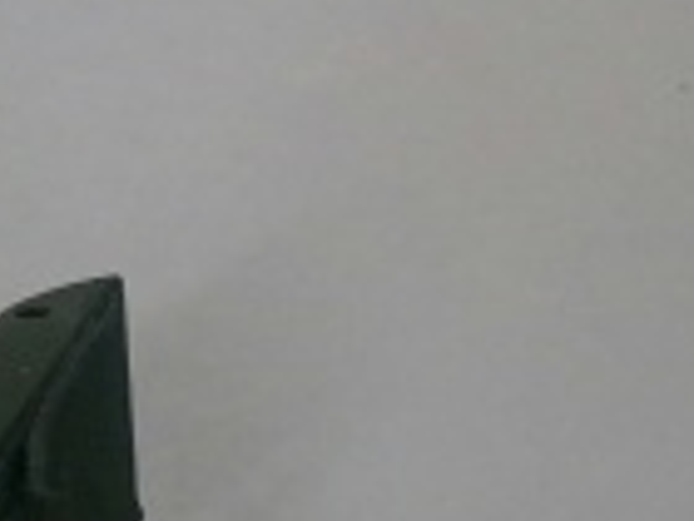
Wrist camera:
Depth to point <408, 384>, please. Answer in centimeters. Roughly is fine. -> About 19 cm
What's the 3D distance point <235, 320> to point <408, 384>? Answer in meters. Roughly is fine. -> About 0.03 m
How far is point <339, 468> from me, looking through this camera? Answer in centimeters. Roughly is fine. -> About 18 cm
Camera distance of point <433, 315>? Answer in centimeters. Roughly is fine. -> About 20 cm
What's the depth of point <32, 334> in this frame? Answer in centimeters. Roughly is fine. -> About 9 cm
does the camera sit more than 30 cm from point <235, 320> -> No
